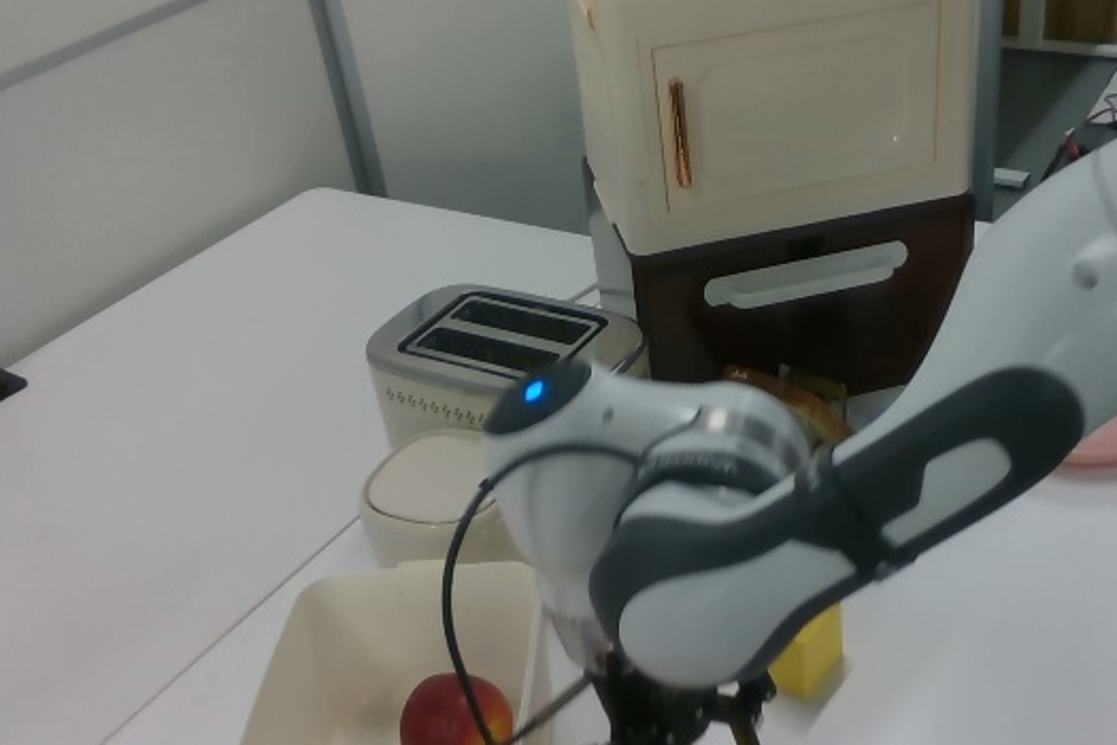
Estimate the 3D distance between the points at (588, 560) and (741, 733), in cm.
24.0
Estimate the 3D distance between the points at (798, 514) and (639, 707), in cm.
25.6
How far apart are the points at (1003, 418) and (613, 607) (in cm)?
20.7
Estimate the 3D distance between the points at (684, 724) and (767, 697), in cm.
7.1
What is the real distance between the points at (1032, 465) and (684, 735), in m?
0.368
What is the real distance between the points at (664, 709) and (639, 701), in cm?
1.8
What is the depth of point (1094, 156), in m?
0.588
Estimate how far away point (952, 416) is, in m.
0.561
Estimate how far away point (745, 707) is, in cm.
87.0
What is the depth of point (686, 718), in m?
0.835
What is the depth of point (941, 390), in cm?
57.1
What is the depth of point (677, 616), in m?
0.609
